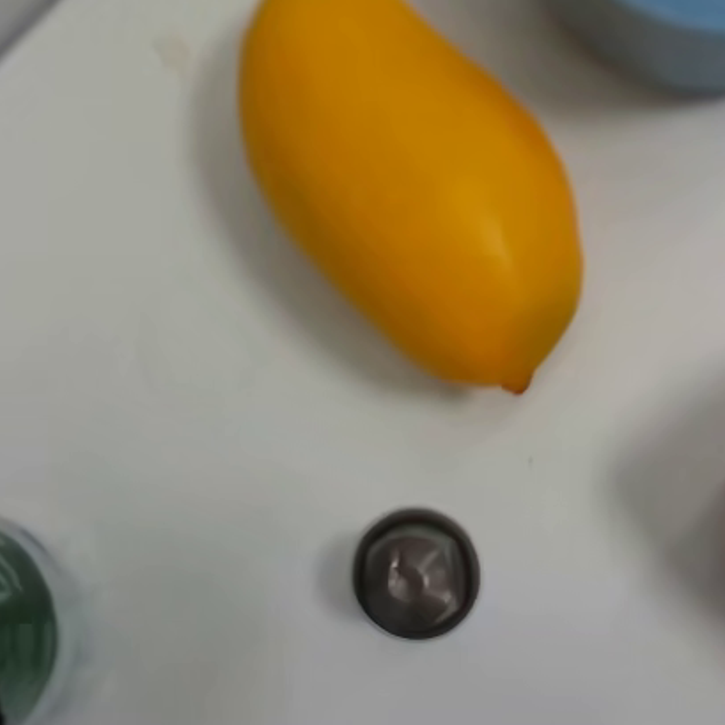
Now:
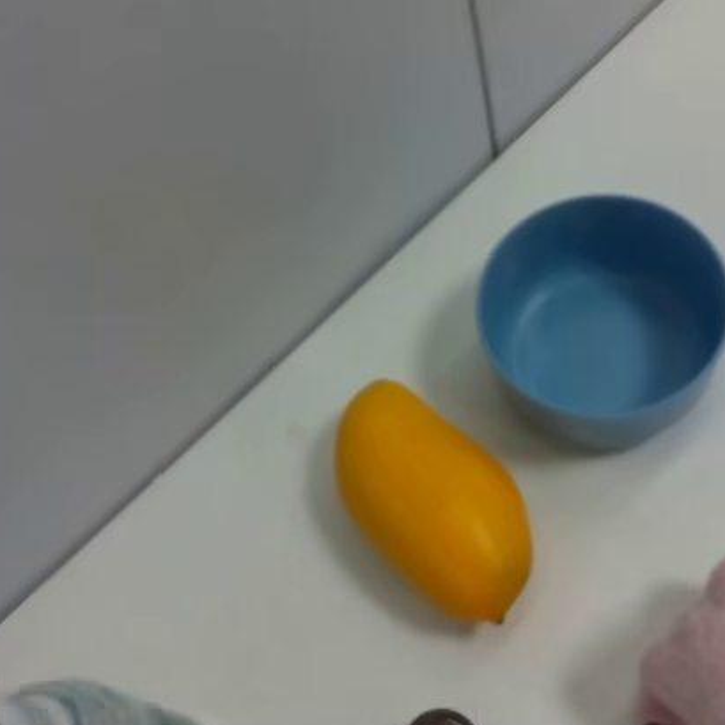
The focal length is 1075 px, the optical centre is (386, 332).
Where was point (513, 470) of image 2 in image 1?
[549, 125]
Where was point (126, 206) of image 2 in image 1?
out of view
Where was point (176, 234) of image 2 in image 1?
out of view
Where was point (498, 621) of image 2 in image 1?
[518, 389]
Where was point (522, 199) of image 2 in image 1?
out of view
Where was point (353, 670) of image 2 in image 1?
[274, 446]
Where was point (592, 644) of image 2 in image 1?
[662, 413]
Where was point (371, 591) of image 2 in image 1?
[303, 321]
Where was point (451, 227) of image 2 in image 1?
out of view
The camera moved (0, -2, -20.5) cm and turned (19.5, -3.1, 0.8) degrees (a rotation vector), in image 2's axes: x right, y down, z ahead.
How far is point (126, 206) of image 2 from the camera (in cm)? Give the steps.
Same point in image 1: out of view, so can't triangulate
Estimated depth ≈ 42.8 cm
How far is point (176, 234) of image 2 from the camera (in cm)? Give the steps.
Same point in image 1: out of view, so can't triangulate
Estimated depth ≈ 45.8 cm
